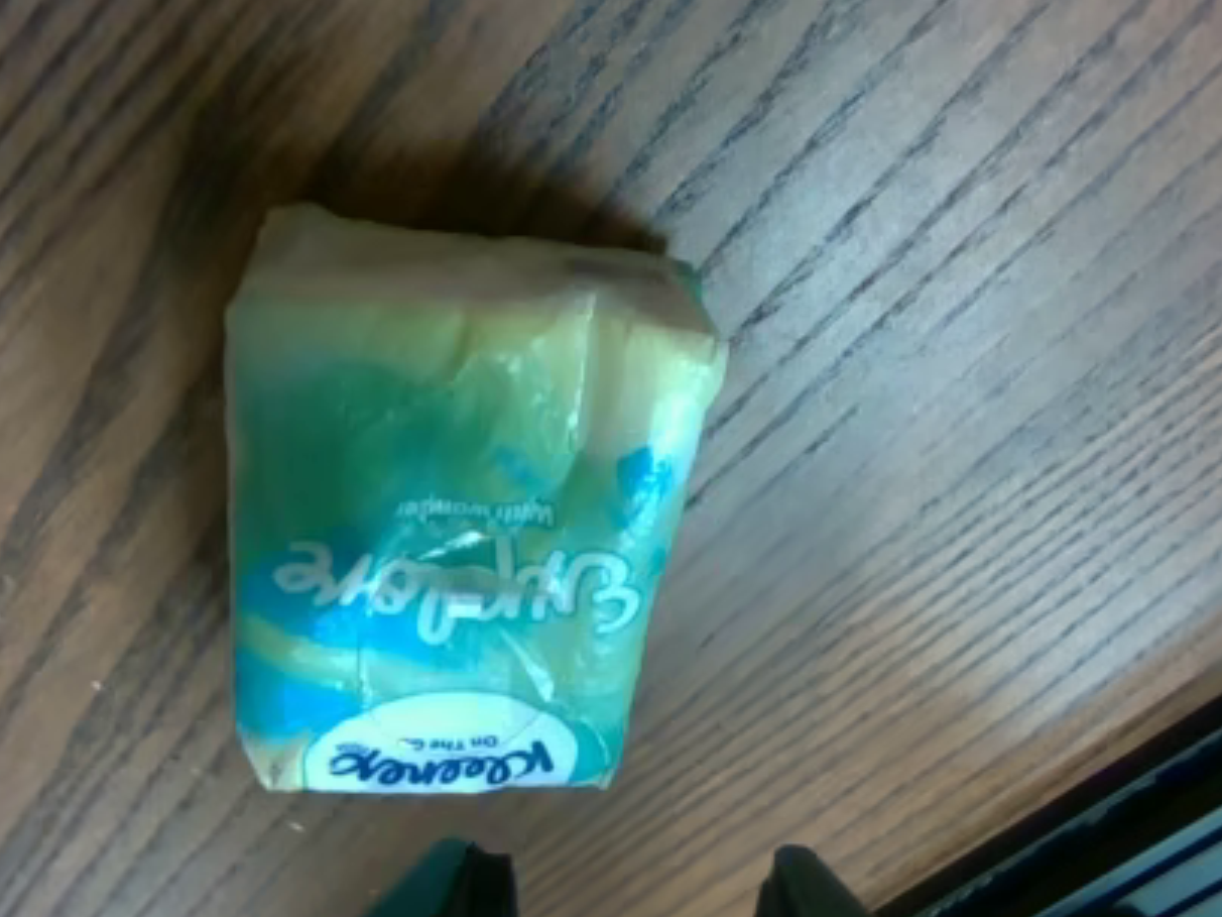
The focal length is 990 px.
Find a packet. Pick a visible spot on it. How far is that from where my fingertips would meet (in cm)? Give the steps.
Where the fingertips would meet: at (615, 888), depth ≈ 9.5 cm
Packet: at (473, 376), depth ≈ 9.9 cm
Ahead = object depth − fingertip depth = 9.9 − 9.5 = 0.4 cm
Right of the fingertips ≈ -1.4 cm
Down from the fingertips ≈ -5.0 cm
Straight-line distance = √(ahead² + right² + down²) = √(0.4² + (-1.4)² + (-5.0)²) = 5.2 cm
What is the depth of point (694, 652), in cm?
16.5
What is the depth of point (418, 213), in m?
0.114
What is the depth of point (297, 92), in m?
0.105
